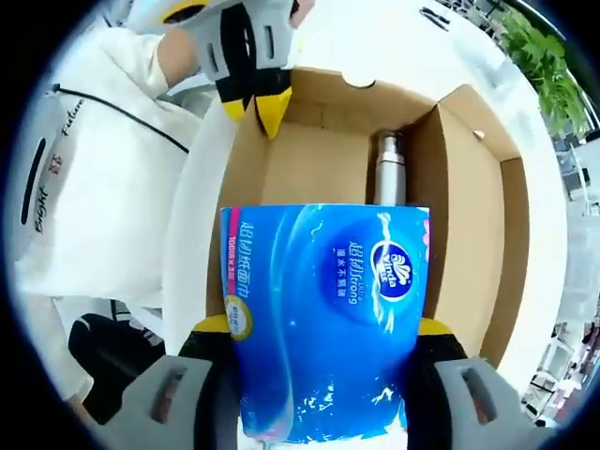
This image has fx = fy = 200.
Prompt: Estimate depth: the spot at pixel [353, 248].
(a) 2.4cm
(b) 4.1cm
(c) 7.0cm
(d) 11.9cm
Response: c

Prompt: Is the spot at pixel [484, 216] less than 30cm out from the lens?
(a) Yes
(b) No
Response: a

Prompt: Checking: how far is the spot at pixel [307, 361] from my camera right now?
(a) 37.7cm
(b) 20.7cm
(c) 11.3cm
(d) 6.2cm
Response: d

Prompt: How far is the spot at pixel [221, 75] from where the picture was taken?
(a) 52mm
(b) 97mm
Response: b

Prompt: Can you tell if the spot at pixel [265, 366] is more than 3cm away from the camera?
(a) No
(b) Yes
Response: b

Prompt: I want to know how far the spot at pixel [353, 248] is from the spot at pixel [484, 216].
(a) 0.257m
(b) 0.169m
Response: b

